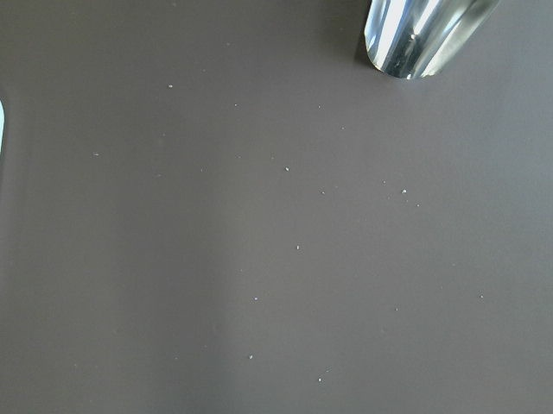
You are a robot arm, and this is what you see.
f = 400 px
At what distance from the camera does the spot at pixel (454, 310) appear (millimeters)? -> 360 millimeters
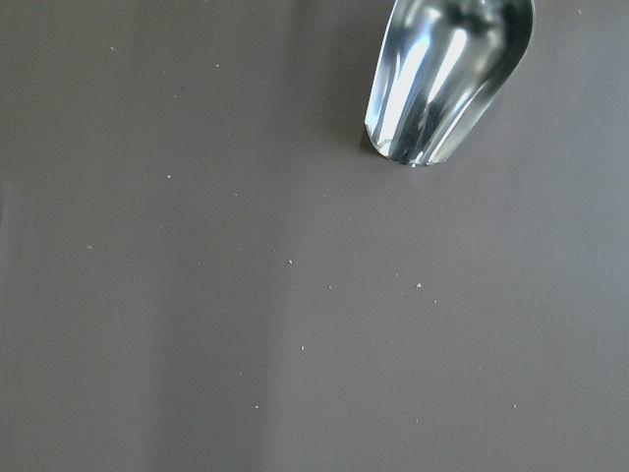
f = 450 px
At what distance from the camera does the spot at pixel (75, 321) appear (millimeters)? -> 364 millimeters
